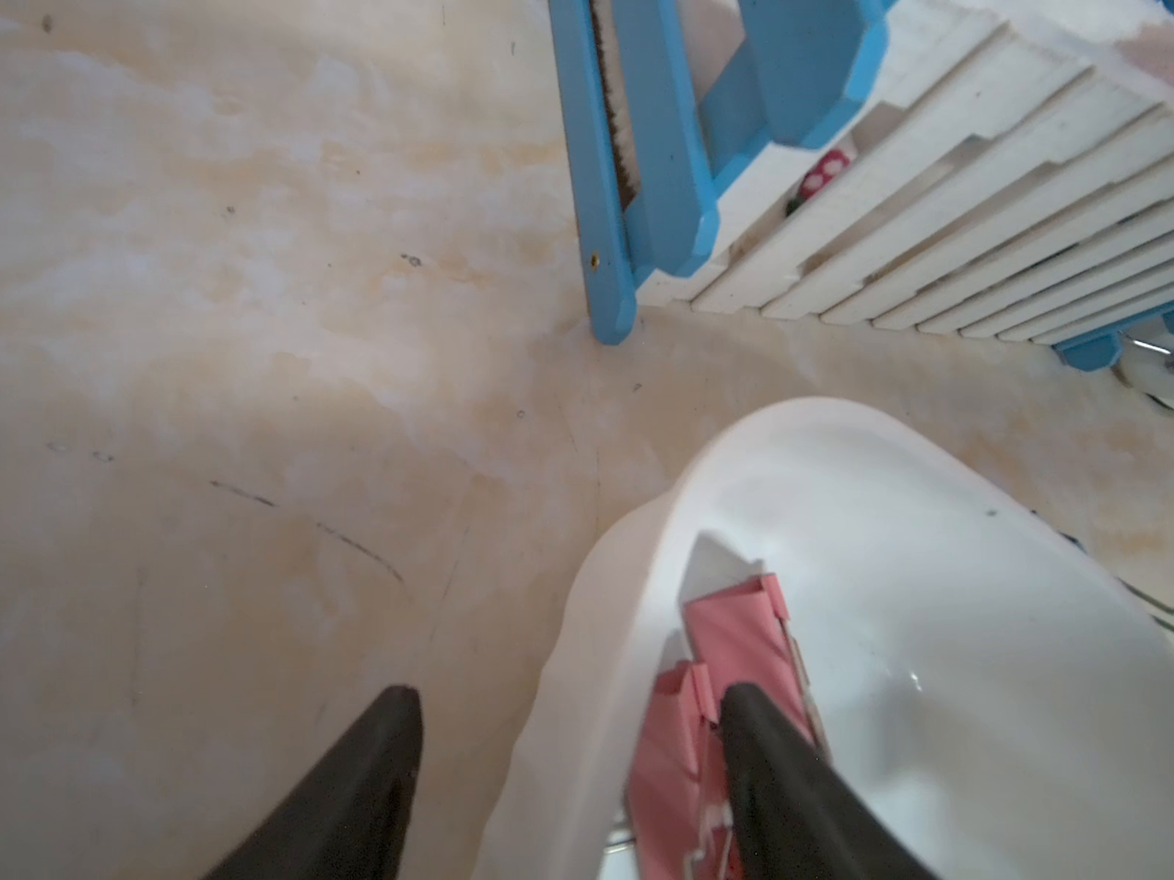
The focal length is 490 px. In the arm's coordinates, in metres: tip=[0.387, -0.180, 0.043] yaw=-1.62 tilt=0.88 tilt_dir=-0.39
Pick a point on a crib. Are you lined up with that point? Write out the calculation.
Crib: pixel (1045, 199)
Where the gripper would land if it went straight down: (514, 694)
Gap right in the picture ≈ 0.132 m
Gap up in the picture ≈ 0.123 m
Picture right, in the arm's axes = (cos(yaw), sin(yaw)) = (cos(-1.62), sin(-1.62)) = (-0.049, -0.999)
Picture up, in the arm's axes = (-sin(yaw), cos(yaw)) = (0.999, -0.049)
Move = gap right × picture right + gap up × picture up = 0.132 × (-0.049, -0.999) + 0.123 × (0.999, -0.049) = (0.116, -0.138) m
New position = tip + move = (0.387, -0.180) + (0.116, -0.138) = (0.503, -0.318) m
Distance to move = √(0.116² + (-0.138)²) = 0.180 m
Lined up (within 0.02 m)? 0.180 ≥ 0.02, so no
